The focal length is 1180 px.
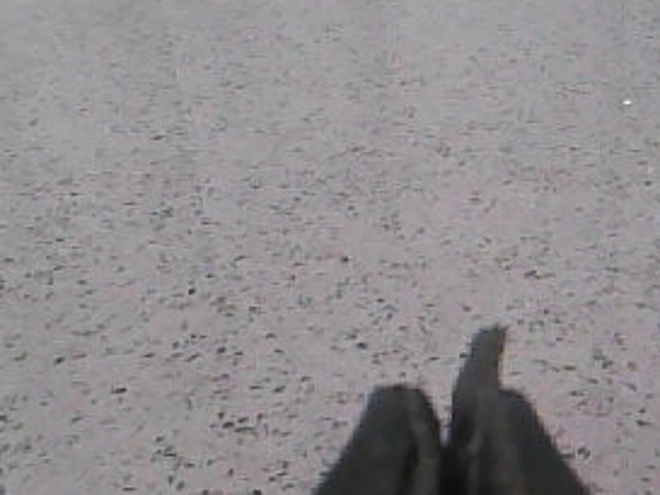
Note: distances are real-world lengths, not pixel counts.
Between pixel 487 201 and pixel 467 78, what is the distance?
10.0 cm

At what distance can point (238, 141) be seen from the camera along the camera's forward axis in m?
0.39

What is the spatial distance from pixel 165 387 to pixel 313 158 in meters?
0.12

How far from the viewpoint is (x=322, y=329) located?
285 mm

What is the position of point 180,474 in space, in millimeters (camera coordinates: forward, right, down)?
(243, -29, 45)

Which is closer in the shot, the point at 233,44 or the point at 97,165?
the point at 97,165

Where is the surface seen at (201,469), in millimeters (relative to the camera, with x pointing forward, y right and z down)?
(244, -25, 44)

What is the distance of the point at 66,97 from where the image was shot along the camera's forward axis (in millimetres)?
440

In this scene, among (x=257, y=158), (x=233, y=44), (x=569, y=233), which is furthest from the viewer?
(x=233, y=44)

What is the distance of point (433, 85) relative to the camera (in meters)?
0.42

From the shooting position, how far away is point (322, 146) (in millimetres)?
382

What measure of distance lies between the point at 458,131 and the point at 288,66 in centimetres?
9.4

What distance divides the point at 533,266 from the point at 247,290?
0.07 metres

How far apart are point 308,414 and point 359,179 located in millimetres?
116

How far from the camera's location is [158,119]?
16.31 inches

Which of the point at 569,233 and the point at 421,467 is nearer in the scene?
the point at 421,467

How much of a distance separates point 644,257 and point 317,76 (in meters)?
0.18

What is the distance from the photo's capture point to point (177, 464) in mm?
246

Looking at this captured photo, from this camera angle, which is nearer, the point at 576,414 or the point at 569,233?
the point at 576,414

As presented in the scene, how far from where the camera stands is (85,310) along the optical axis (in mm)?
304

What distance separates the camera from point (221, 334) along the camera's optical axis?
0.29 metres

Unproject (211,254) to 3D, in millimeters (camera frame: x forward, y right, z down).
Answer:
(323, -31, 2)

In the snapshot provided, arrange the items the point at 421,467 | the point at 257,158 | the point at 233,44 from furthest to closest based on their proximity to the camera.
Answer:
1. the point at 233,44
2. the point at 257,158
3. the point at 421,467
